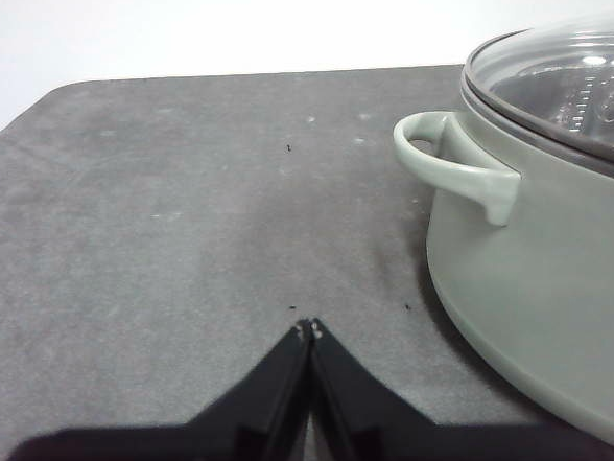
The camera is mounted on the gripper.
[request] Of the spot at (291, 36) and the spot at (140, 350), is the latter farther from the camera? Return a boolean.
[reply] false
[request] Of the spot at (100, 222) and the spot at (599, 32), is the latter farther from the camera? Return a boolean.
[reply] false
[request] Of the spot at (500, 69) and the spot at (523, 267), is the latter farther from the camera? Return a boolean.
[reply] false
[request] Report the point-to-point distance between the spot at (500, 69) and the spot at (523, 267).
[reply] 13.4 centimetres
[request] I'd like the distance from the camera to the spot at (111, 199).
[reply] 42.4 centimetres
